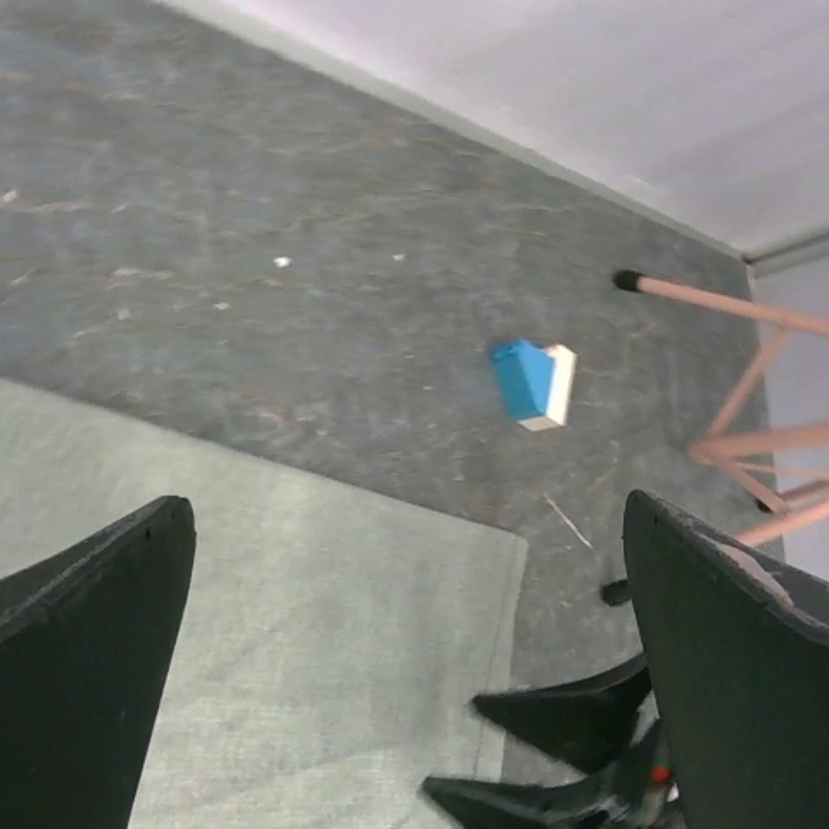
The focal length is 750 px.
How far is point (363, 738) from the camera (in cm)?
45.6
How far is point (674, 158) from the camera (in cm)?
71.1
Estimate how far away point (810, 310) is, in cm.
88.9
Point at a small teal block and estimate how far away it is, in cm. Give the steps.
Position in the image: (522, 361)
Edges: (516, 340), (538, 414)
Size in pixels = √((538 - 516)² + (414 - 340)²) = 77 px
True size ≈ 5.9 cm
Depth = focal length × true size / size in pixels = 750 × 5.9 / 77 = 57.5 cm
